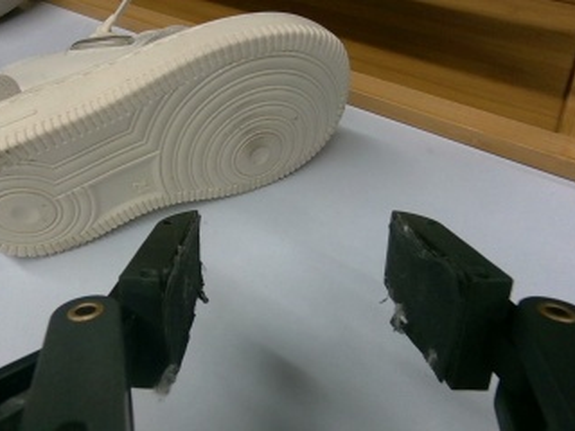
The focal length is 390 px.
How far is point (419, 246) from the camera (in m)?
0.08
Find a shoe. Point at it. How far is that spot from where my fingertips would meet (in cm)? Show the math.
Where the fingertips would meet: at (290, 237), depth ≈ 11.2 cm
Shoe: at (132, 124), depth ≈ 13.5 cm
Forward = object depth - fingertip depth = 13.5 - 11.2 = 2.3 cm
Right of the fingertips ≈ -5.3 cm
Down from the fingertips ≈ -3.8 cm
Total distance = √(forward² + right² + down²) = √(2.3² + (-5.3)² + (-3.8)²) = 6.9 cm
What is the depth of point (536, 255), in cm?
15.8
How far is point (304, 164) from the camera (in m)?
0.19
